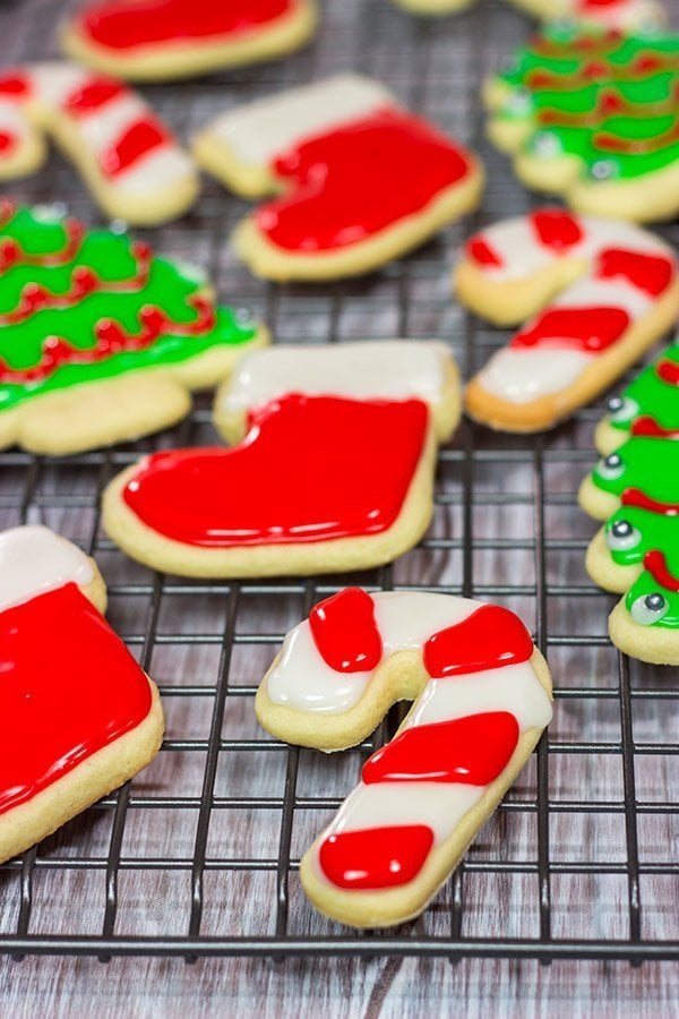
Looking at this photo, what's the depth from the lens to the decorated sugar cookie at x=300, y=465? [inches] 19.7 in.
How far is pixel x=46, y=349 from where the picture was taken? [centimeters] 53.1 cm.
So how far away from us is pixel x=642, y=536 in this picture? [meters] 0.482 m.
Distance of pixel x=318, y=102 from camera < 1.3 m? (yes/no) Yes.
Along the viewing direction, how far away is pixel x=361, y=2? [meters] 0.670 m.
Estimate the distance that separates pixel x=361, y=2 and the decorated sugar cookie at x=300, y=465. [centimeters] 22.0 cm.
